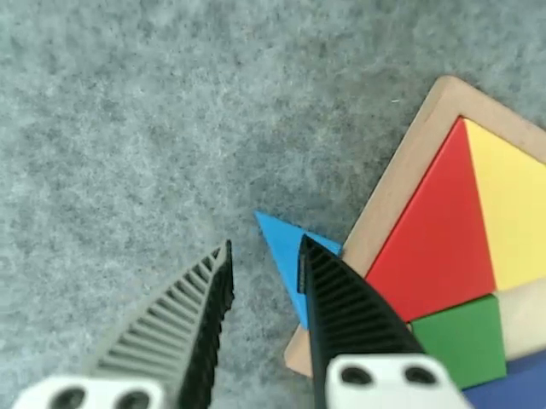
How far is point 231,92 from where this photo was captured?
13.4cm

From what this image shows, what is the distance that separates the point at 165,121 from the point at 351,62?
68 millimetres

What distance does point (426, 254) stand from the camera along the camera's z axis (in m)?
0.140

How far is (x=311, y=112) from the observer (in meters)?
0.137

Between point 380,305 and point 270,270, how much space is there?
0.061 meters

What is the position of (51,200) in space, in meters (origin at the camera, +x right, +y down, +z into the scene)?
(-0.077, -0.002, 0.135)

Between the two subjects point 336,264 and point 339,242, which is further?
point 339,242

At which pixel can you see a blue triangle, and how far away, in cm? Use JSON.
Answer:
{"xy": [286, 256], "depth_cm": 13.9}

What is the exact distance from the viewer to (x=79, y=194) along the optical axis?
135mm

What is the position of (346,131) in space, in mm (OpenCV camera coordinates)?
(27, -27, 140)

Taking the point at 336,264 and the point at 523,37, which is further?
the point at 523,37

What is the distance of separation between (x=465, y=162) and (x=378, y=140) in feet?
0.100

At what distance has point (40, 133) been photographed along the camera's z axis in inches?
5.12

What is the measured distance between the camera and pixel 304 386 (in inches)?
6.11

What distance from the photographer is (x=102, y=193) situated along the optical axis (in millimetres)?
136

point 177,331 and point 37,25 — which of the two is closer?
point 177,331

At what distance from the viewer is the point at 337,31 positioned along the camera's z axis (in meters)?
0.134

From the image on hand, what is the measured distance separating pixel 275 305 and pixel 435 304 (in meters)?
0.059
